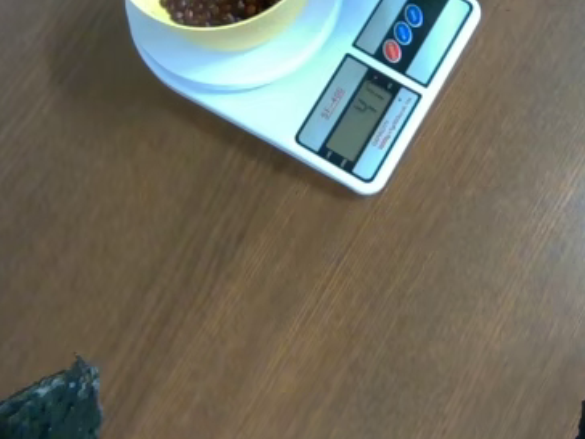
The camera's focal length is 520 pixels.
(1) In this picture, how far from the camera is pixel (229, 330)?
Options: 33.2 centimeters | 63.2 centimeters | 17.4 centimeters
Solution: 33.2 centimeters
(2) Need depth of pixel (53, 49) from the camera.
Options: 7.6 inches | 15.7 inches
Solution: 15.7 inches
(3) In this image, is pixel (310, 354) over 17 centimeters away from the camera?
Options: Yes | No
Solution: Yes
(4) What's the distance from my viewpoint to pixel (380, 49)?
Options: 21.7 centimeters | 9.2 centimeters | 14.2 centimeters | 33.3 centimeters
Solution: 33.3 centimeters
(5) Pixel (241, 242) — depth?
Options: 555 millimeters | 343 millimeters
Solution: 343 millimeters
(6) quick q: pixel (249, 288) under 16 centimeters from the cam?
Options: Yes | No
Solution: No
